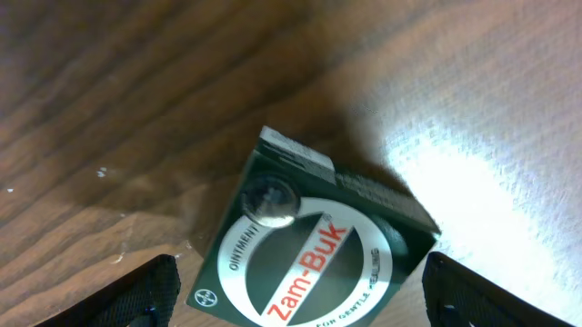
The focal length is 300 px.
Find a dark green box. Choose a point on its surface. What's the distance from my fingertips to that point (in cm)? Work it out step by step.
Where the fingertips would meet: pixel (290, 267), depth ≈ 9.5 cm
Dark green box: pixel (314, 272), depth ≈ 9.5 cm
Forward = object depth - fingertip depth = 9.5 - 9.5 = 0.0 cm
Right of the fingertips ≈ 0.8 cm
Down from the fingertips ≈ 0.1 cm
Distance = √(forward² + right² + down²) = √(0.0² + 0.8² + 0.1²) = 0.8 cm
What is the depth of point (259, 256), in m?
0.093
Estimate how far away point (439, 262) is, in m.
0.086
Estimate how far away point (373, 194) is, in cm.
9.3
